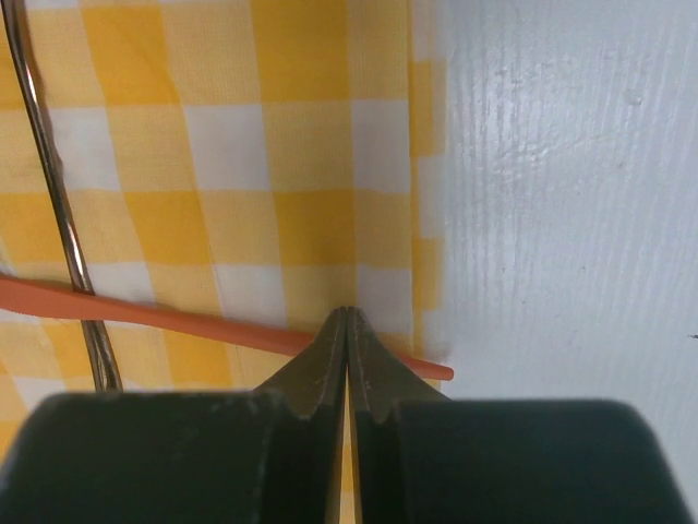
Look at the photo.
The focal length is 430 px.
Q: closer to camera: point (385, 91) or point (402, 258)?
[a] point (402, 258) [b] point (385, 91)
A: [b] point (385, 91)
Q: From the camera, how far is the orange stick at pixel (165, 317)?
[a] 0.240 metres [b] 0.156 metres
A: [b] 0.156 metres
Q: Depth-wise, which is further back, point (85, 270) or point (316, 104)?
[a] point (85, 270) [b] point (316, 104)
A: [a] point (85, 270)
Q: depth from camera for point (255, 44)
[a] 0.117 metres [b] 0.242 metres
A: [a] 0.117 metres
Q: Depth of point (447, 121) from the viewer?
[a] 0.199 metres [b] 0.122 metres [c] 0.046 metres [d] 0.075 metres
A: [b] 0.122 metres
